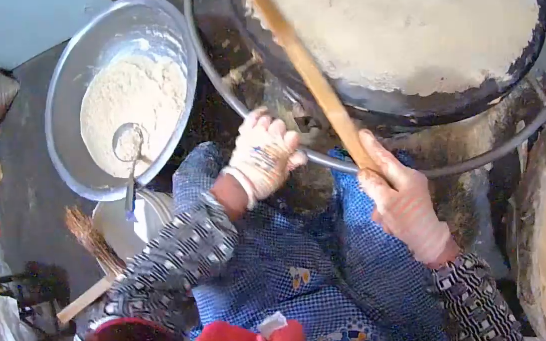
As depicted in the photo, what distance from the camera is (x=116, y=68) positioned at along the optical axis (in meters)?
0.83

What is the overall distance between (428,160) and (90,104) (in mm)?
1082

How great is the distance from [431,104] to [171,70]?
2.269 feet

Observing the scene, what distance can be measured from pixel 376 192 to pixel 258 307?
25.1cm

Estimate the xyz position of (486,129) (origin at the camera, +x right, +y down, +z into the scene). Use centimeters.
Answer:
(69.3, -12.0, 82.1)

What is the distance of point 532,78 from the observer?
371mm

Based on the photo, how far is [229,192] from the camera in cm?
43.7

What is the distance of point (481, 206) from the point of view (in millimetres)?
794

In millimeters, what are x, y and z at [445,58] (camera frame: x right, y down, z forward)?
(259, -167, 390)

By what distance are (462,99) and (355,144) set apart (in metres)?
0.20

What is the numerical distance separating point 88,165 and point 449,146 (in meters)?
1.11

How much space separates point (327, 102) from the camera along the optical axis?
0.39m

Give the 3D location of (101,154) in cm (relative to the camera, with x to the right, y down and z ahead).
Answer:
(-50.6, -3.7, 80.4)

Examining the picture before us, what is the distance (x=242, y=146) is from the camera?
463mm

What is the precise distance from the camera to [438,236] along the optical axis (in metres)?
0.31

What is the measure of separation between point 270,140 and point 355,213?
0.19 m

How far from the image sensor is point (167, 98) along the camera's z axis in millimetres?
794

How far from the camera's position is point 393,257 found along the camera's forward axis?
0.44m
